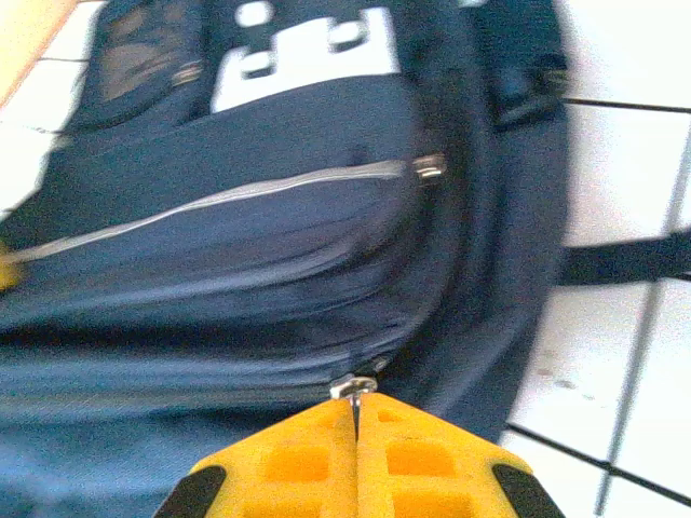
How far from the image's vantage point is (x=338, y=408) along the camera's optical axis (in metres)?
0.08

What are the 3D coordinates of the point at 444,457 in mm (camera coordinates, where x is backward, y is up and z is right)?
(-69, -32, 16)

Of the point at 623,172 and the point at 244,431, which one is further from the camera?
the point at 623,172

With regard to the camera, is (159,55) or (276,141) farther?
(159,55)

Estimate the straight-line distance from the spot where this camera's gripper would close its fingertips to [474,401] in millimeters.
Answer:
115

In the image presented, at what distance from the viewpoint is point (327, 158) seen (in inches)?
7.82

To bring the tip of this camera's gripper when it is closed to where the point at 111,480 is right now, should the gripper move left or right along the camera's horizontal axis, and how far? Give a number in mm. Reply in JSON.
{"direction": "left", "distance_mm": 99}

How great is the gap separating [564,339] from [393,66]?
0.17 metres

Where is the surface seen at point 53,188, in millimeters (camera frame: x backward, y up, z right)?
(-249, 44, -172)

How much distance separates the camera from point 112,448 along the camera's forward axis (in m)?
0.17

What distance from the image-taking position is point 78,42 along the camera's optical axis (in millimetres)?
538

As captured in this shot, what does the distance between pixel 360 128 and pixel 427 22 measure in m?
0.09

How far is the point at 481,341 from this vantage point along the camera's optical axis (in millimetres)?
191

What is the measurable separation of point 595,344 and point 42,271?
26.8 centimetres

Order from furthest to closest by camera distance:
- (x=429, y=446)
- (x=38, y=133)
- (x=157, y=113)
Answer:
(x=38, y=133) > (x=157, y=113) > (x=429, y=446)

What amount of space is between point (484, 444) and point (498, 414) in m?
0.14

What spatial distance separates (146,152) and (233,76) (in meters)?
0.08

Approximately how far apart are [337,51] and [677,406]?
0.828 feet

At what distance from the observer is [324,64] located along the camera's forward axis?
0.25 metres

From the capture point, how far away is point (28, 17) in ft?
1.97

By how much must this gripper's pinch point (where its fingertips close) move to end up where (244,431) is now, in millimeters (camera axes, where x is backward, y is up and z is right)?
(-72, -31, -41)

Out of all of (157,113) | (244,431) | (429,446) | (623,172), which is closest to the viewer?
(429,446)

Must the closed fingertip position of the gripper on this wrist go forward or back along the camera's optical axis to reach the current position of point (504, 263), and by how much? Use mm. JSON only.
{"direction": "forward", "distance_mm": 107}

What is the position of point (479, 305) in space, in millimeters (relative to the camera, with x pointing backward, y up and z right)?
(-197, -20, 62)

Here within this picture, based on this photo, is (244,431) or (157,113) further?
(157,113)

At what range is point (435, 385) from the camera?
0.596ft

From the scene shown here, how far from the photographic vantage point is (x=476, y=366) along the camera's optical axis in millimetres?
186
